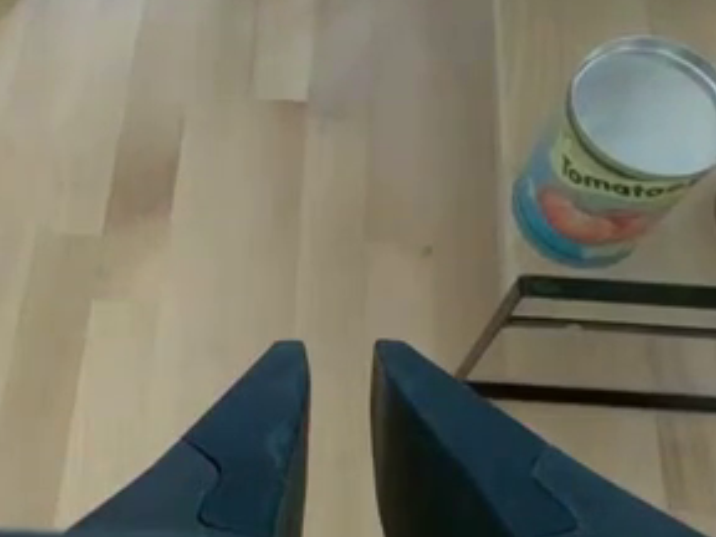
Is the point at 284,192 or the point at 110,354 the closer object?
the point at 110,354

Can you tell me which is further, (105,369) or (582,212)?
(105,369)

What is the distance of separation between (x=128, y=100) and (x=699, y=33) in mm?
395

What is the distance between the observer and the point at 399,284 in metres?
0.569

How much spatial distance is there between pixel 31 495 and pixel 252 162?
0.277 m

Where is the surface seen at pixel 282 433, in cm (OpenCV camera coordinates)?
(-0.7, 1.6, 7.7)

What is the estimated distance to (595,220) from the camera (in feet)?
1.209

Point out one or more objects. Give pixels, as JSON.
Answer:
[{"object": "pale wooden shelf panel", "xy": [550, 78]}]

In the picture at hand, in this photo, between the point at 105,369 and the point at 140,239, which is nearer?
the point at 105,369

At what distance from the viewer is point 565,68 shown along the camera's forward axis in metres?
0.467

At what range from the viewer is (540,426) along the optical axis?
0.541 meters

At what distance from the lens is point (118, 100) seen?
607 mm

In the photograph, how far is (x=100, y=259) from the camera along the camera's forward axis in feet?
1.820

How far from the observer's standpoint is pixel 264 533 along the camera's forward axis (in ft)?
0.196

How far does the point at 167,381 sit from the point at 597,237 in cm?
29.1

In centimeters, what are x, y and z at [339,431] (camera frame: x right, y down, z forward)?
(-1.4, 10.5, 52.6)

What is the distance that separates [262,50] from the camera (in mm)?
637

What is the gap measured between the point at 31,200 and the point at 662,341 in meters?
0.454
